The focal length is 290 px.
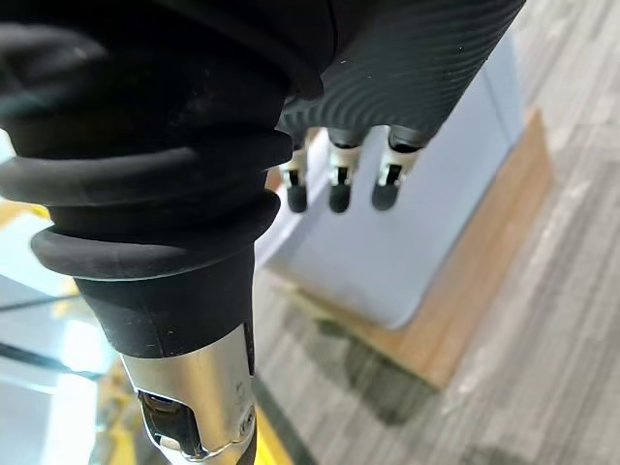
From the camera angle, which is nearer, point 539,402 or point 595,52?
point 539,402

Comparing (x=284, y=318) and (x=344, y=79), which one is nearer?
(x=344, y=79)

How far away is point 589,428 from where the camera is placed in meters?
0.37

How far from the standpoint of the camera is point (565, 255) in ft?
1.59

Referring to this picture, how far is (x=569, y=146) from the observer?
56.7cm

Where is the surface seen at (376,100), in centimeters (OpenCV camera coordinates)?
(2.3, -4.5, 9.1)

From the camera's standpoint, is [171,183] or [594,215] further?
[594,215]

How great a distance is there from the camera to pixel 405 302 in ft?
1.16

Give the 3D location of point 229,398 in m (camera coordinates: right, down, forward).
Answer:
(-0.021, 0.044, 0.084)

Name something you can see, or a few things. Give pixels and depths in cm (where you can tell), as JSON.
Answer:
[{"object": "grey carpet", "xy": [571, 321], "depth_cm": 43.8}, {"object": "brown board", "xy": [493, 291], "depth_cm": 51.0}, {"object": "pale blue-grey bin", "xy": [436, 233]}]

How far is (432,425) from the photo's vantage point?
0.48 metres

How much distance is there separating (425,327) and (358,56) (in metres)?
0.41

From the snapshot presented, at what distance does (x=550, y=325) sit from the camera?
0.45 meters

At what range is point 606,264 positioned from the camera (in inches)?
17.45

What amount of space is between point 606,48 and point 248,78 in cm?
99.4

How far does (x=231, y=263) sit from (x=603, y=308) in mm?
586

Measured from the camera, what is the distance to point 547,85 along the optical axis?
2.198 ft

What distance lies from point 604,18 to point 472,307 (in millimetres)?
821
